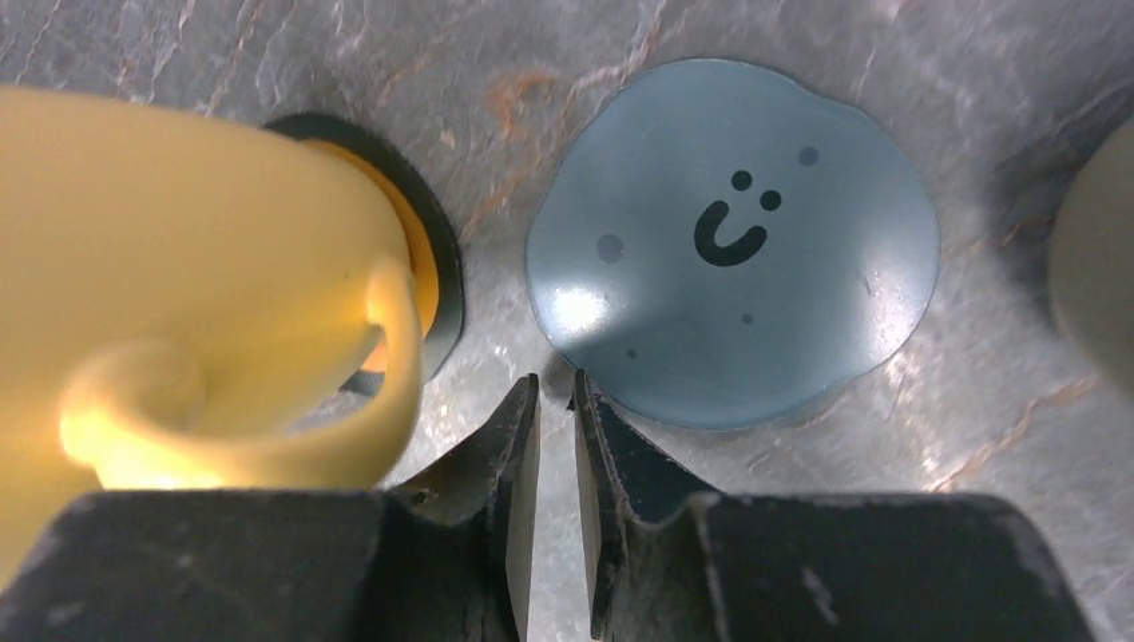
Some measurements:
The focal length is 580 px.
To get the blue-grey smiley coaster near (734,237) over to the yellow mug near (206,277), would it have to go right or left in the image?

Left.

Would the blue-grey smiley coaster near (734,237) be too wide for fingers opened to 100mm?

No.

